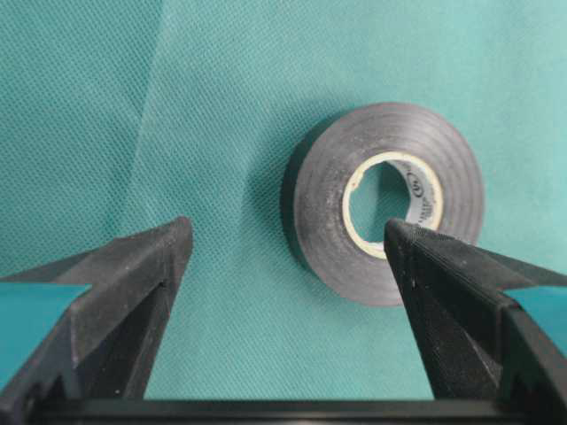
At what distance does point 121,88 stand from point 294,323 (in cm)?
10.1

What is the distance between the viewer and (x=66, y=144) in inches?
7.07

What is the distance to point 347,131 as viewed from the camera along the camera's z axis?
18.4cm

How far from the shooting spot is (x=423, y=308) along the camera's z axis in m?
0.14

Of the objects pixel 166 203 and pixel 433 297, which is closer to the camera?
pixel 433 297

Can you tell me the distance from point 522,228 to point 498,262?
0.12 meters

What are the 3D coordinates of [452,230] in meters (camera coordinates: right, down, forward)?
(0.062, 0.008, 0.196)

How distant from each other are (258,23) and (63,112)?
0.232 feet

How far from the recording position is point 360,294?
0.632ft

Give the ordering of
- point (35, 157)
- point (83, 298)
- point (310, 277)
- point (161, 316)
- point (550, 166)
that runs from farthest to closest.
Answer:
1. point (550, 166)
2. point (310, 277)
3. point (35, 157)
4. point (161, 316)
5. point (83, 298)

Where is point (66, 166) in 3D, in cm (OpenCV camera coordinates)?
(-6.7, -1.3, 18.0)

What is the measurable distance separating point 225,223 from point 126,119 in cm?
4.8

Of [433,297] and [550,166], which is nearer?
[433,297]

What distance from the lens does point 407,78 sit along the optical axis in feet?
0.68

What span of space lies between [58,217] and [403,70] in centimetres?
13.1

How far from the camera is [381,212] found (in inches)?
8.23

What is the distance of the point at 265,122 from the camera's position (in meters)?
0.20

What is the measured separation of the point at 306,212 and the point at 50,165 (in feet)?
0.27

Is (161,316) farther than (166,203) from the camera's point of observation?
No

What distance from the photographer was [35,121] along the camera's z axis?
17.7 centimetres

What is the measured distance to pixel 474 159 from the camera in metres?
0.20

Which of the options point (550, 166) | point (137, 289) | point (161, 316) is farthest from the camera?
point (550, 166)

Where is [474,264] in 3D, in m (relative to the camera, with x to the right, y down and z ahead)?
(0.042, 0.012, 0.120)
